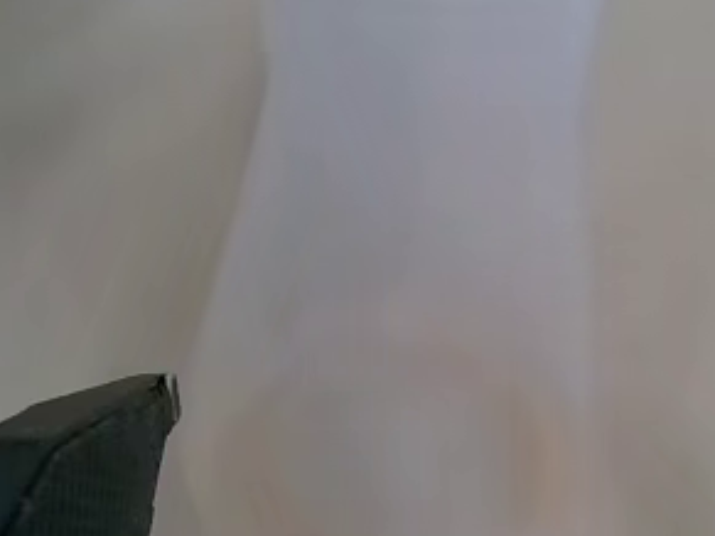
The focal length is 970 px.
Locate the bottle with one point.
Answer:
[421, 205]

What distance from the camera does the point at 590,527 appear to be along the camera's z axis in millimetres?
169

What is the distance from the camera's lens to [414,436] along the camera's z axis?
178 mm

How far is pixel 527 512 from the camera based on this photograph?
0.558 ft

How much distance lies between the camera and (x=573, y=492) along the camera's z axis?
0.173 m
